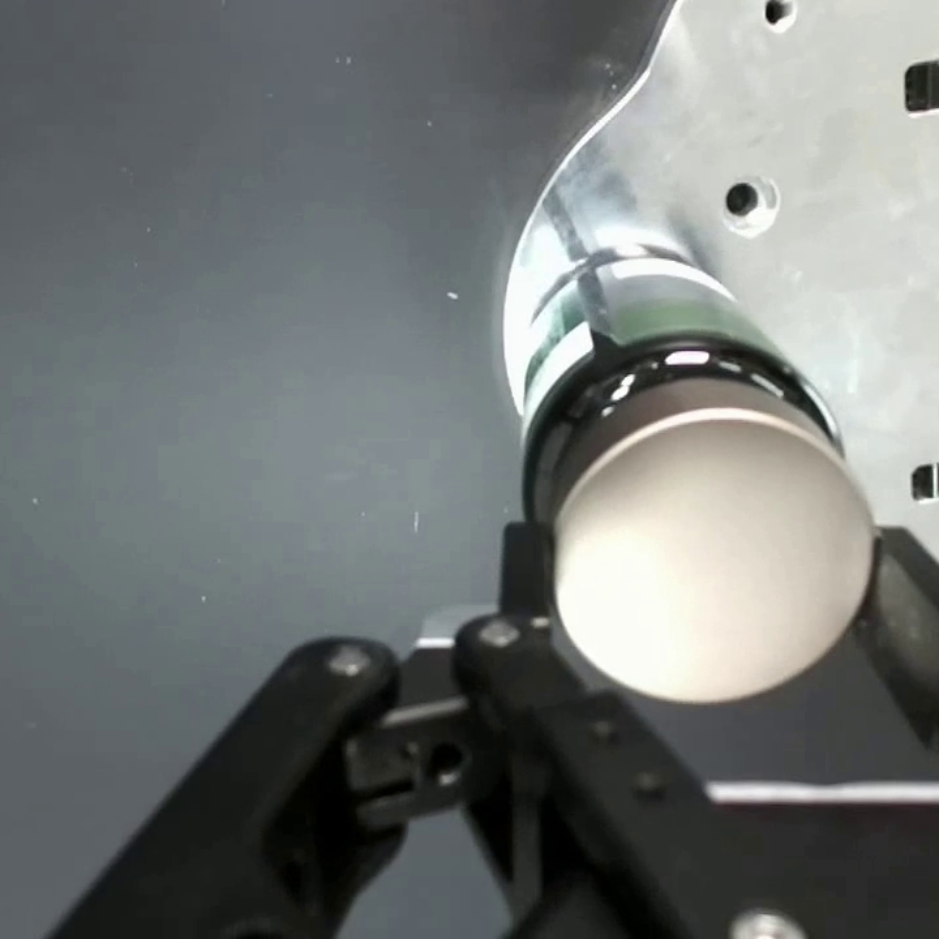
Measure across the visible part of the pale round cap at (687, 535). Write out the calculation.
Physical size ≈ 5.3 cm
Edges: (578, 473), (847, 625)
Size in pixels = √((847 − 578)² + (625 − 473)²) = 309 px
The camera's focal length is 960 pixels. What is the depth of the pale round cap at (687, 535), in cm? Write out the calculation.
Depth = focal length × physical size ÷ size in pixels = 960 × 5.3 ÷ 309 = 16.5 cm
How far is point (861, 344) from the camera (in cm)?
27.0
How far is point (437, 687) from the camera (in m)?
0.119
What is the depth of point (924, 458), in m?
0.286
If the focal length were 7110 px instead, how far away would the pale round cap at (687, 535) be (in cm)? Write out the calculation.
Depth = focal length × physical size ÷ size in pixels = 7110 × 5.3 ÷ 309 = 122.0 cm
